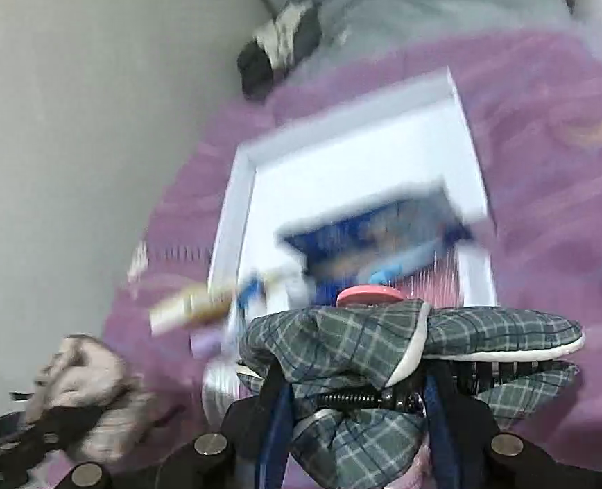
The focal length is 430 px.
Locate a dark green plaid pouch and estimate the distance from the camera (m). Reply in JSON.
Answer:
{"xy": [390, 343], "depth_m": 0.108}

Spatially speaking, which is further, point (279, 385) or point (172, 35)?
point (172, 35)

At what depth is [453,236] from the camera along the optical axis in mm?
277

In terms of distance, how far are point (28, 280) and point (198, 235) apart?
282mm

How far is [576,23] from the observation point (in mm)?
417

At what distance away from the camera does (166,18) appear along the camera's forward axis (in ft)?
2.66

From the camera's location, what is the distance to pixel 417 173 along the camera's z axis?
0.39m

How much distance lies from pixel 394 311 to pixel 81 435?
15.7 centimetres

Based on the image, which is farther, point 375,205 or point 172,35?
point 172,35

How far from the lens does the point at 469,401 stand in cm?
8.8

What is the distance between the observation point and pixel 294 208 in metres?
0.45

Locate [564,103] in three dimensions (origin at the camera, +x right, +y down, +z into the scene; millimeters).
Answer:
(226, -127, 305)

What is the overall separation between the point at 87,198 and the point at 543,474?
0.70 meters

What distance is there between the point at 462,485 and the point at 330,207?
1.216 ft

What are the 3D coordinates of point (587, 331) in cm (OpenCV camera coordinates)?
(15.1, 4.7, 18.6)

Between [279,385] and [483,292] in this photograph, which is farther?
[483,292]

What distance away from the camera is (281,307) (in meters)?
0.31

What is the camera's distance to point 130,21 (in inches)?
28.58
